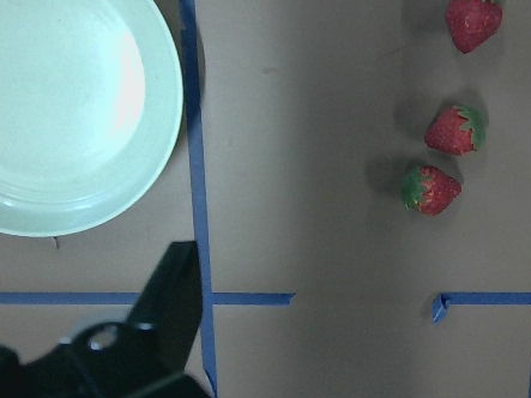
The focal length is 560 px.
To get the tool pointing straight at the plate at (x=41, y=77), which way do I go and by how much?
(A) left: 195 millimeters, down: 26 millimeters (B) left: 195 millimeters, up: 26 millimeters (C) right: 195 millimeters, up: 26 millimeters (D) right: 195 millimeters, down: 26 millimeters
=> B
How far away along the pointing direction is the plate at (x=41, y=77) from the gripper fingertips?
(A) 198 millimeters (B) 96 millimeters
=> A
